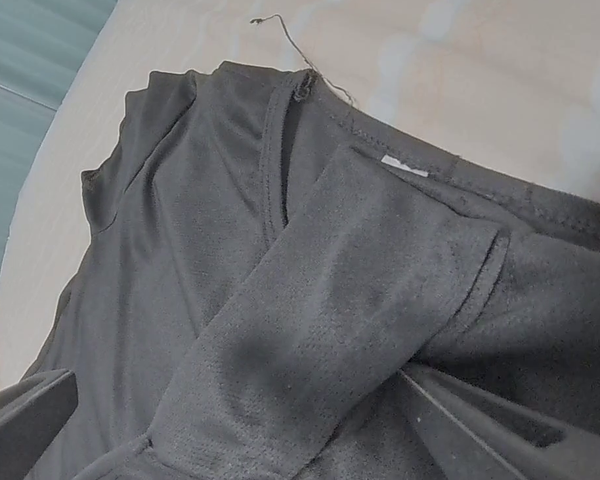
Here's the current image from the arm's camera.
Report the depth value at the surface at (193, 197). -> The camera is 18.7 cm from the surface at (193, 197).
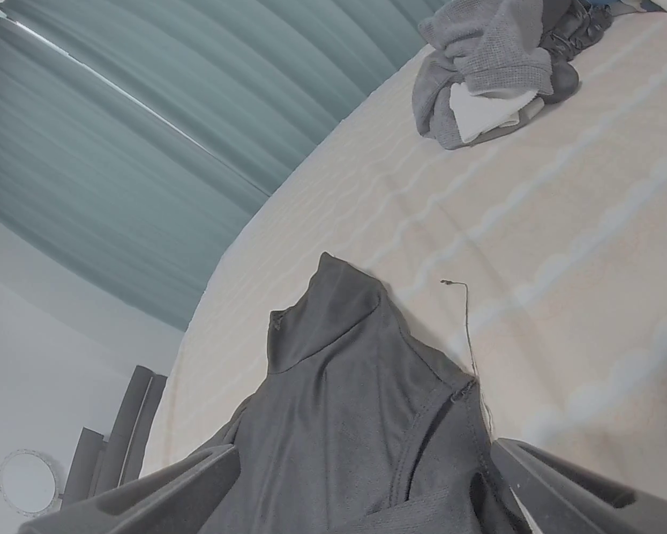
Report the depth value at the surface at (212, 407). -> The camera is 45.4 cm from the surface at (212, 407).
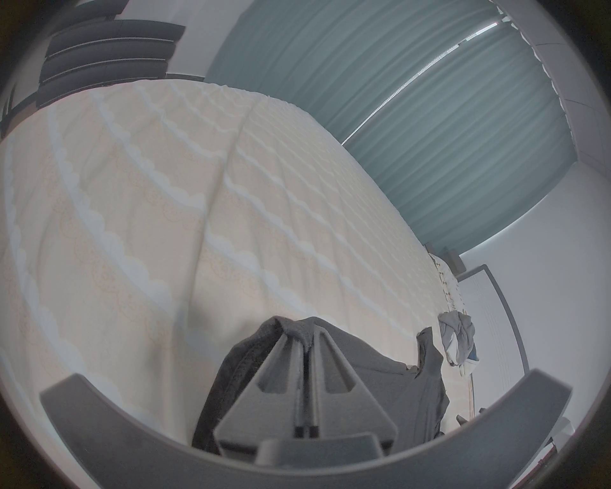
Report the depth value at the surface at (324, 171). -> The camera is 42.9 cm from the surface at (324, 171).
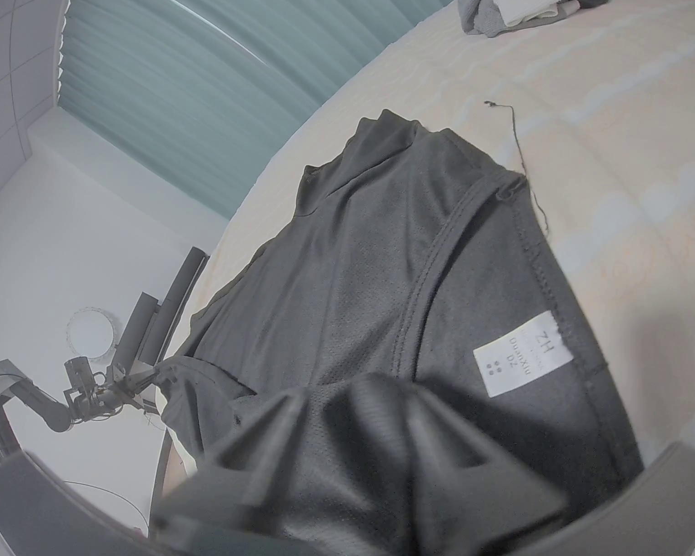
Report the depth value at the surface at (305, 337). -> The camera is 16.0 cm from the surface at (305, 337).
